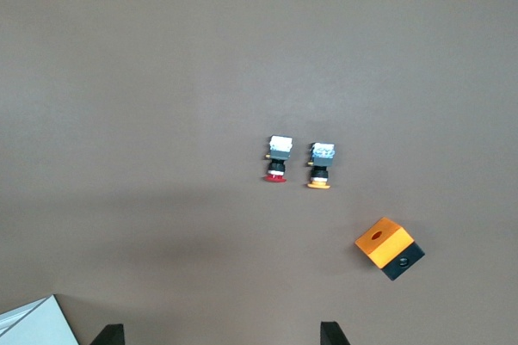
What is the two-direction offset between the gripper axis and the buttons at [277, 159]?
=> right 7.0 cm, up 9.4 cm
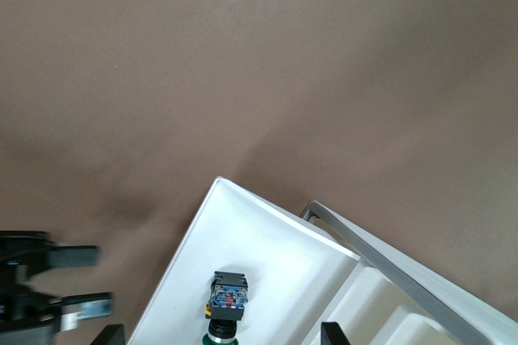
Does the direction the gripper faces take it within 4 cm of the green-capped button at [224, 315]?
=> no
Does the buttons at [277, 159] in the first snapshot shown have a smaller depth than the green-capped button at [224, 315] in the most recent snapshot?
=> no
